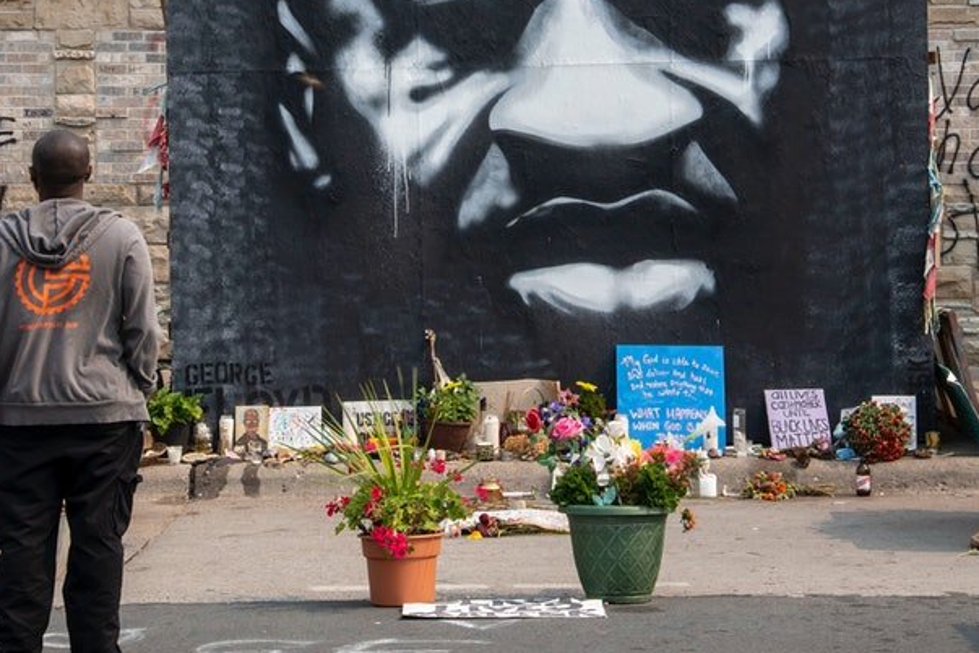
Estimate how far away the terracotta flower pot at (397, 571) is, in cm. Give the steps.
Edges: (359, 542), (443, 542)
Actual size ≈ 34.7 cm
Apparent size = 443 - 359 = 84 px
Focal length ≈ 2150 px
Distance = focal length · actual size / apparent size = 2150 · 34.7 / 84 = 888.2 cm
